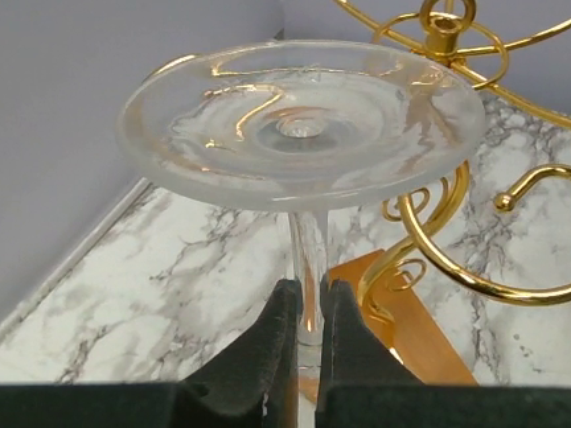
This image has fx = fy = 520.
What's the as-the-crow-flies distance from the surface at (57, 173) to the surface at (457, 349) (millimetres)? 415 mm
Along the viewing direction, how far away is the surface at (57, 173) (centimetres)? Its depth is about 52.4 cm.
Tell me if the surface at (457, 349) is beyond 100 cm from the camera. Nope
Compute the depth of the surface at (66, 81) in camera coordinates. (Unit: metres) The depth is 0.495 m.
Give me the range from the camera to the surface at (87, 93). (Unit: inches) Depth: 20.6 in.
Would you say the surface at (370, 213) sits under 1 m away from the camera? Yep
